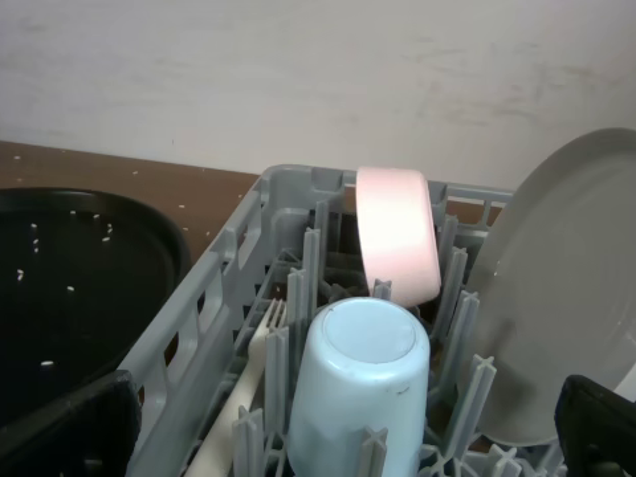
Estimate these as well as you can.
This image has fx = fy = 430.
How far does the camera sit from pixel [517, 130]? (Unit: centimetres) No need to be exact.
55 centimetres or so.
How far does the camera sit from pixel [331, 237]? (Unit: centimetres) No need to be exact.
43 centimetres or so.
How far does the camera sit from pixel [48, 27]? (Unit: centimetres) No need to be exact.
60 centimetres or so.
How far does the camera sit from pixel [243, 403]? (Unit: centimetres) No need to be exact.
26 centimetres or so.
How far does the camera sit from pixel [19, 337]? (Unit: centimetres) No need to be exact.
33 centimetres or so.
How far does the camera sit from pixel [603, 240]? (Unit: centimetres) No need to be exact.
23 centimetres or so.
